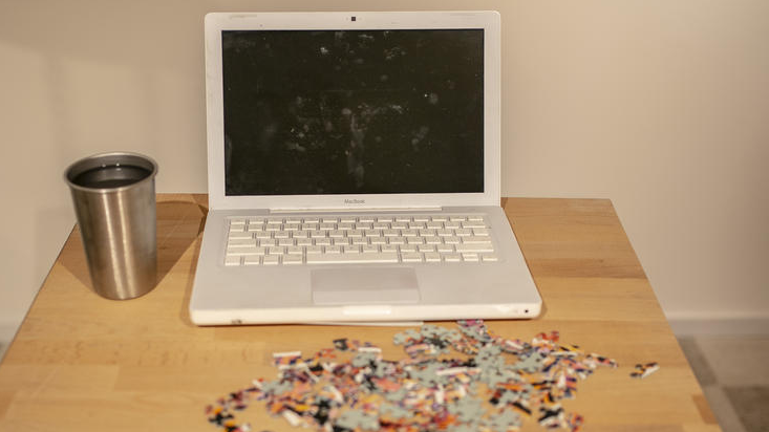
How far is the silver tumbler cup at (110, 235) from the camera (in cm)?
120.8
